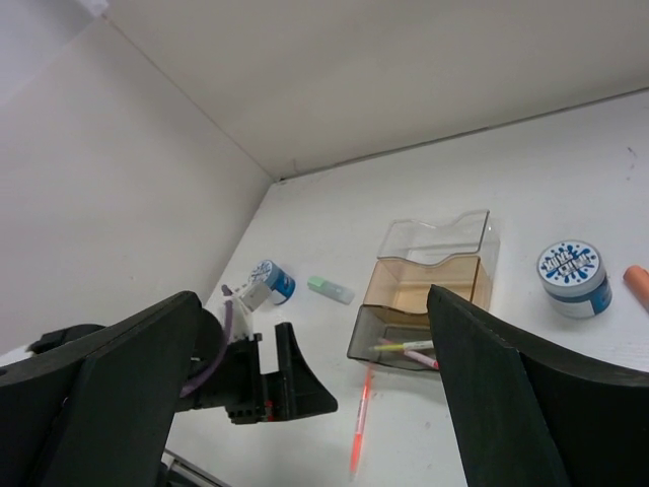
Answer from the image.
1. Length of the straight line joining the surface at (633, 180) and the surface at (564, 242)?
6.8 inches
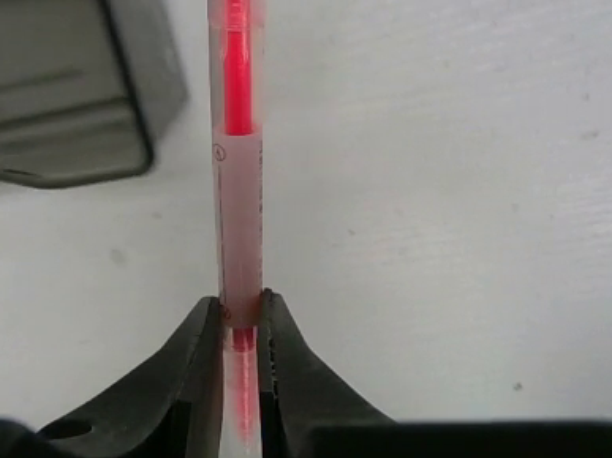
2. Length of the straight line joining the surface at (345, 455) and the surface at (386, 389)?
10.0 inches
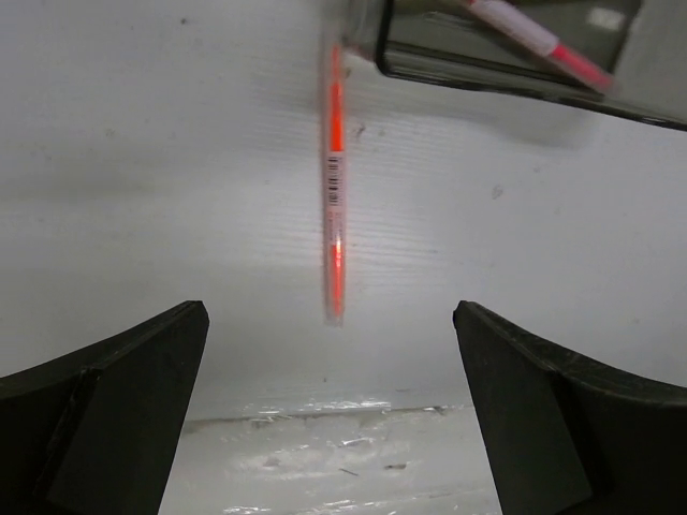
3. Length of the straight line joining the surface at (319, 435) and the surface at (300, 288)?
4.6 inches
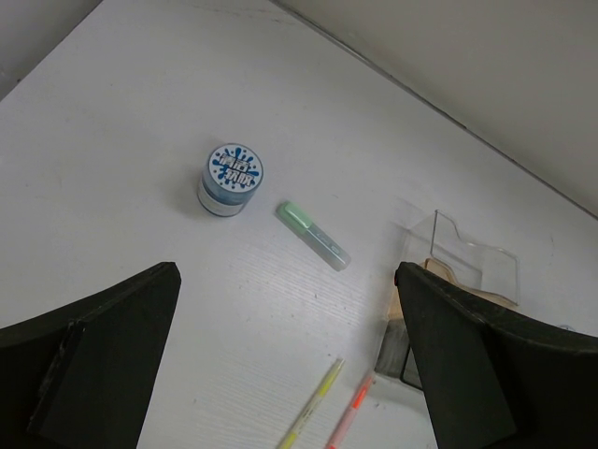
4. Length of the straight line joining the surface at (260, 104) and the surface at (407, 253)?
12.1 inches
